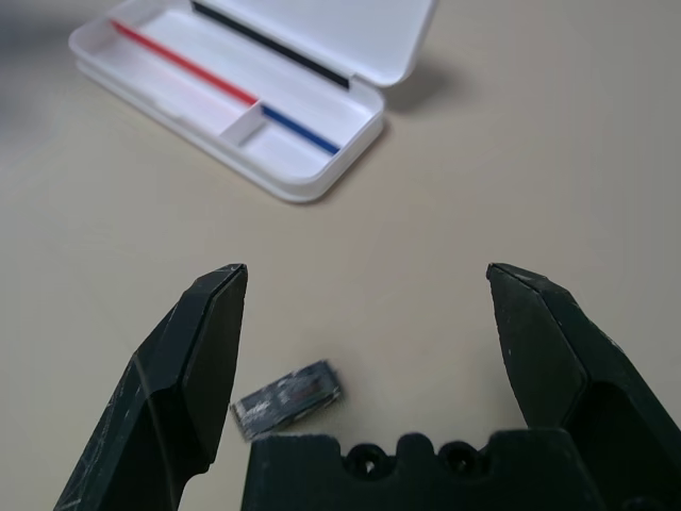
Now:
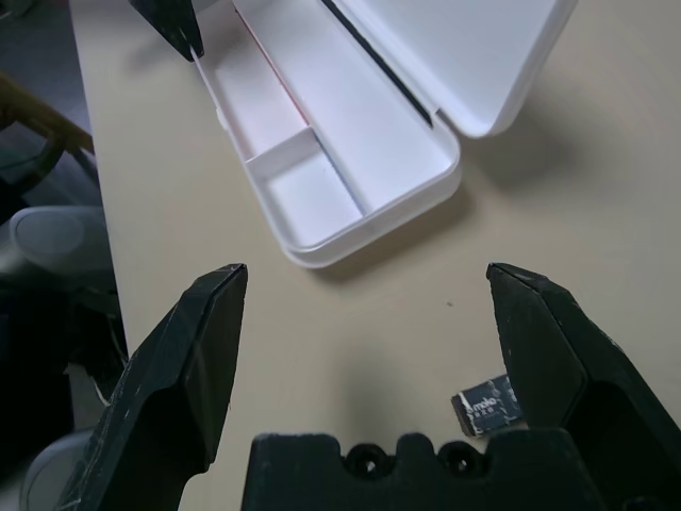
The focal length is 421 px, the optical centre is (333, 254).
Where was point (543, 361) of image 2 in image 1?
on the gripper
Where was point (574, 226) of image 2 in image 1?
[333, 258]
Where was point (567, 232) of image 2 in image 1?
[327, 264]
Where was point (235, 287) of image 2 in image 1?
on the gripper
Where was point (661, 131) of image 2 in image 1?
[405, 179]
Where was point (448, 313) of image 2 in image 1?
hidden
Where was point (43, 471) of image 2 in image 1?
out of view
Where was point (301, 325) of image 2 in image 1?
[75, 362]
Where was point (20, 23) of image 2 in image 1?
out of view
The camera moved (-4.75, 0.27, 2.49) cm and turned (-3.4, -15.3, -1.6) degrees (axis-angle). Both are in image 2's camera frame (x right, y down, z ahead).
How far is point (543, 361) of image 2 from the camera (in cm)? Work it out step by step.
Same point in image 1: it moves with the camera, so can't triangulate
Depth by eye ~ 9.0 cm
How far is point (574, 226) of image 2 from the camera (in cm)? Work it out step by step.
Same point in image 1: (333, 258)
Lens distortion: small
Corrected for the turn = (333, 258) rotated by (3.4, 15.3, 1.6) degrees = (449, 234)
Parallax in x = 449 - 574 = -125 px
Pixels from centre = 449 - 333 = 116 px
Depth = (focal length * move right - pixels from centre * move ahead) / parallax = (421 * (-4.75) - 116 * 2.49) / (-125) = (-1999.75 - 288.84) / (-125) = -2288.59 / (-125) = 18.3 cm
